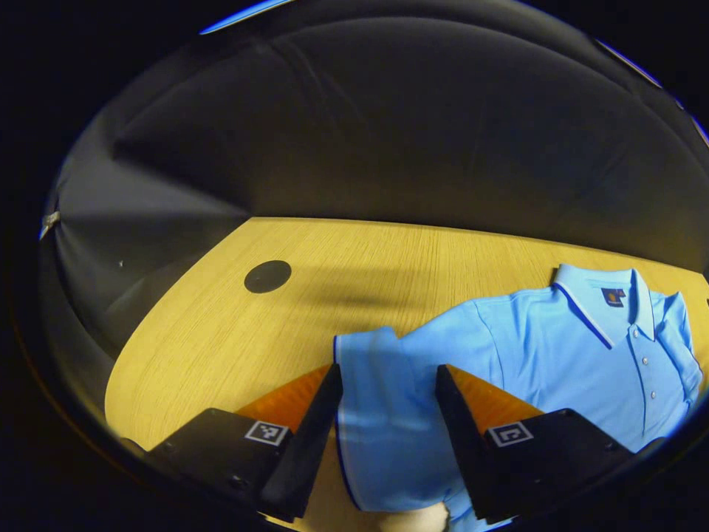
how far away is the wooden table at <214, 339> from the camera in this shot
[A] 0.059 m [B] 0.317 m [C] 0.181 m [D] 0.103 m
[C] 0.181 m
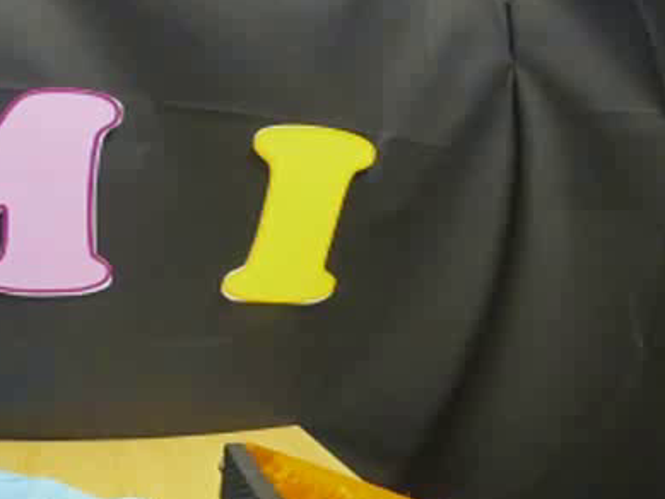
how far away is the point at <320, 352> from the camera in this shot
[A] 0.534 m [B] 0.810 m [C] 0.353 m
[B] 0.810 m
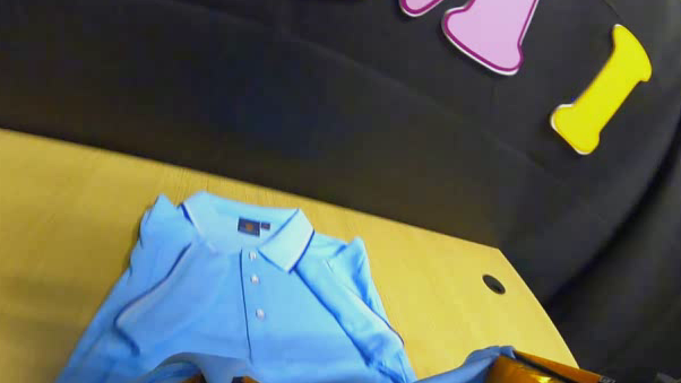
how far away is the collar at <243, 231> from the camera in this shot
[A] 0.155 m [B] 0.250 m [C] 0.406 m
[C] 0.406 m
